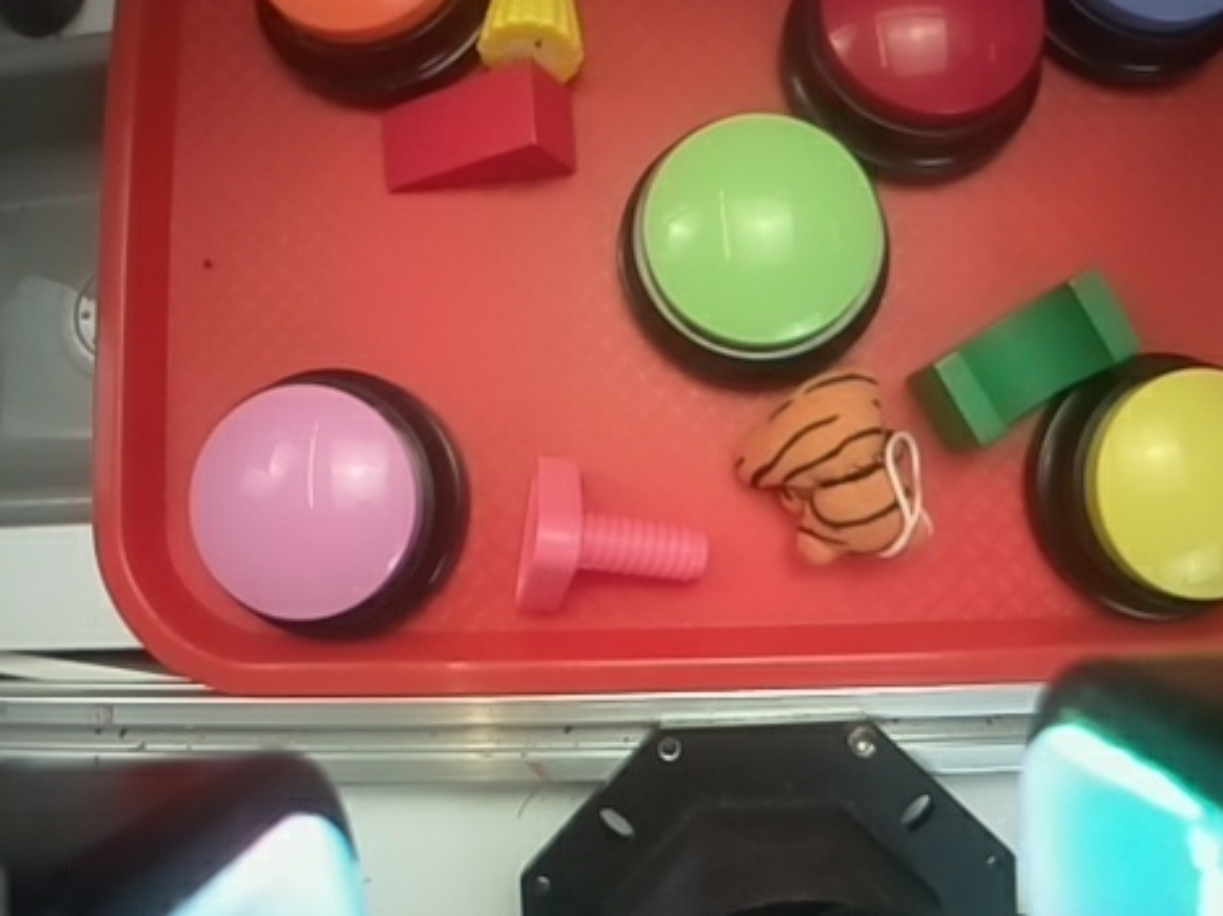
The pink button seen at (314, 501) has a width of 7 centimetres.
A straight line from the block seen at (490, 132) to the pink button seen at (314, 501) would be 13 centimetres long.
